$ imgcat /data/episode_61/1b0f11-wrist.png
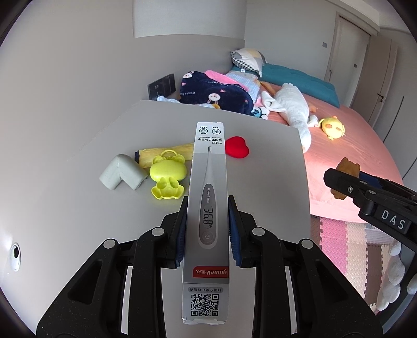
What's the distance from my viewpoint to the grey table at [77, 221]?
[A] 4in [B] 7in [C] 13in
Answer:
[B]
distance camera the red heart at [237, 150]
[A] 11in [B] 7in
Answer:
[A]
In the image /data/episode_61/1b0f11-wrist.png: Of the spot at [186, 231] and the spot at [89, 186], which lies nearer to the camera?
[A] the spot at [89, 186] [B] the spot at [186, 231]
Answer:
[B]
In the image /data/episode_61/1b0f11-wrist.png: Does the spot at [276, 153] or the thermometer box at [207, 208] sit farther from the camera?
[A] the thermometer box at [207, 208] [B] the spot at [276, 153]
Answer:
[B]
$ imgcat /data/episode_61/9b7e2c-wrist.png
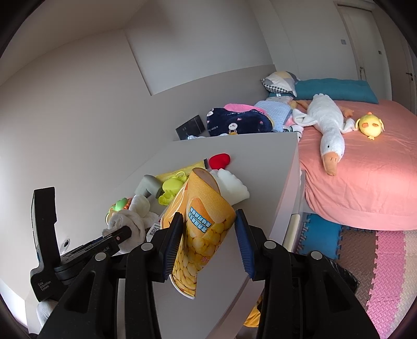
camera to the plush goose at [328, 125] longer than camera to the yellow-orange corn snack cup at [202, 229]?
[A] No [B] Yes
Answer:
[B]
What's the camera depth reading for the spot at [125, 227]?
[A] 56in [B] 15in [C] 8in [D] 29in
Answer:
[C]
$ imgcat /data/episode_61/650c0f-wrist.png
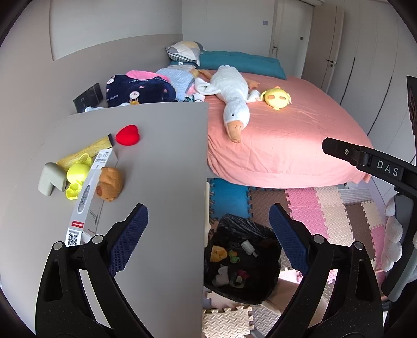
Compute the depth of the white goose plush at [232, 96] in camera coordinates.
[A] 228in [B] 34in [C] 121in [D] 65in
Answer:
[B]
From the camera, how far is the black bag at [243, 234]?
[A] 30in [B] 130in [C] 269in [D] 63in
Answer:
[A]
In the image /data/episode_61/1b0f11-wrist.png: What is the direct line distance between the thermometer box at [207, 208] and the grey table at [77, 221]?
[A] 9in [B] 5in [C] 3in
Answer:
[A]
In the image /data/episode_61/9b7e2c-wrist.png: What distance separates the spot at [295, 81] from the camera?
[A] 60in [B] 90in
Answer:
[A]
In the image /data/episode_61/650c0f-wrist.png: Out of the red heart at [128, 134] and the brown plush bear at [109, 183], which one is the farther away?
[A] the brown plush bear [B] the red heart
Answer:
[B]
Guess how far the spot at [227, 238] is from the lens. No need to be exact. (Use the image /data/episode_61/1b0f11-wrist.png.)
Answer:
4in
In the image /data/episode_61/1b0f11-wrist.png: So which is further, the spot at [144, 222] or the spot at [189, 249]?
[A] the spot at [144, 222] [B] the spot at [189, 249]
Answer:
[A]
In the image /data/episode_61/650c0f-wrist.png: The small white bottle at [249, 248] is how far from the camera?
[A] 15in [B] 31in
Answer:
[B]
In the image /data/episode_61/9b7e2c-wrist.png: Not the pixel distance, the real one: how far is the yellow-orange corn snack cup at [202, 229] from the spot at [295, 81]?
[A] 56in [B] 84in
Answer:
[B]
